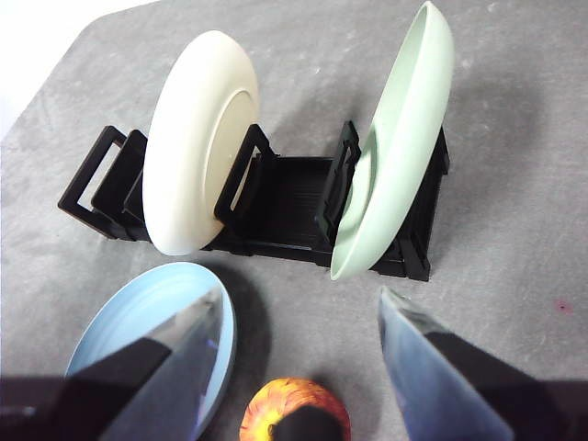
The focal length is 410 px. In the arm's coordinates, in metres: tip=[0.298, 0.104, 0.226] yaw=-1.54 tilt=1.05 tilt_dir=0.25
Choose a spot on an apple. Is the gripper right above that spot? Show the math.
Apple: pixel (282, 395)
Going straight down, the gripper lands at: (405, 424)
Offset right in the picture ≈ -0.069 m
Offset up in the picture ≈ 0.011 m
Picture right, in the arm's axes = (cos(yaw), sin(yaw)) = (cos(-1.54), sin(-1.54)) = (0.031, -1.000)
Picture up, in the arm's axes = (-sin(yaw), cos(yaw)) = (1.000, 0.031)
Move = offset right × picture right + offset up × picture up = -0.069 × (0.031, -1.000) + 0.011 × (1.000, 0.031) = (0.009, 0.069) m
Target = tip + move = (0.298, 0.104) + (0.009, 0.069) = (0.307, 0.173) m
Length of the move = √(0.009² + 0.069²) = 0.070 m
Lined up (within 0.02 m)? 0.070 ≥ 0.02, so no
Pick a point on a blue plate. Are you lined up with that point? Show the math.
Blue plate: pixel (163, 289)
Going straight down, the gripper lands at: (405, 424)
Offset right in the picture ≈ -0.230 m
Offset up in the picture ≈ 0.141 m
Picture right, in the arm's axes = (cos(yaw), sin(yaw)) = (cos(-1.54), sin(-1.54)) = (0.031, -1.000)
Picture up, in the arm's axes = (-sin(yaw), cos(yaw)) = (1.000, 0.031)
Move = offset right × picture right + offset up × picture up = -0.230 × (0.031, -1.000) + 0.141 × (1.000, 0.031) = (0.134, 0.234) m
Target = tip + move = (0.298, 0.104) + (0.134, 0.234) = (0.432, 0.338) m
Length of the move = √(0.134² + 0.234²) = 0.270 m
Lined up (within 0.02 m)? 0.270 ≥ 0.02, so no
